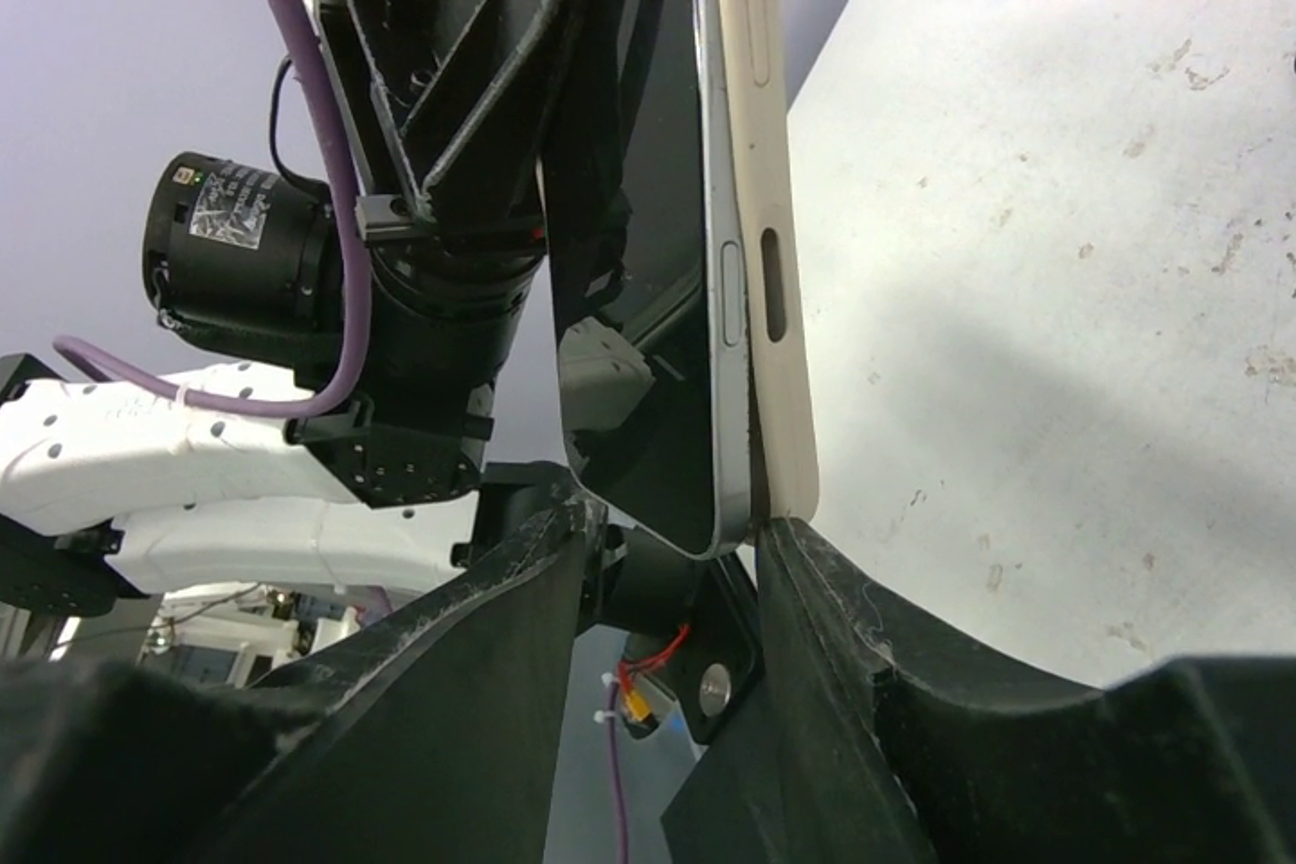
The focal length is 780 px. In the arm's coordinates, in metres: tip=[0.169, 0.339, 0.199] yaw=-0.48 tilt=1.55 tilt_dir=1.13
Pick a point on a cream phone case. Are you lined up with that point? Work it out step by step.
Cream phone case: at (785, 337)
Spot straight below the gripper: (685, 532)
Offset right in the image ≈ 0.035 m
Offset up in the image ≈ 0.023 m
Image right, in the arm's axes = (cos(yaw), sin(yaw)) = (cos(-0.48), sin(-0.48)) = (0.887, -0.462)
Image up, in the arm's axes = (-sin(yaw), cos(yaw)) = (0.462, 0.887)
Move = offset right × image right + offset up × image up = 0.035 × (0.887, -0.462) + 0.023 × (0.462, 0.887) = (0.042, 0.004) m
New position = tip + move = (0.169, 0.339) + (0.042, 0.004) = (0.211, 0.343) m
Distance to move = √(0.042² + 0.004²) = 0.042 m
Lined up (within 0.02 m)? 0.042 ≥ 0.02, so no
